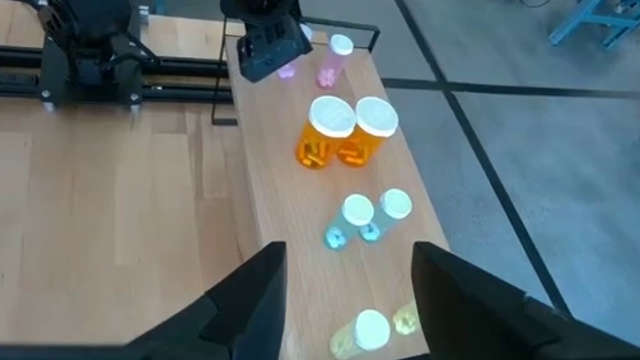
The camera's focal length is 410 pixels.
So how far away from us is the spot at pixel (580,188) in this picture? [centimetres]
around 217 centimetres
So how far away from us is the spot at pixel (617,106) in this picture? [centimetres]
around 276 centimetres
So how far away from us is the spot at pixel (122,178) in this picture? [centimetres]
around 52 centimetres
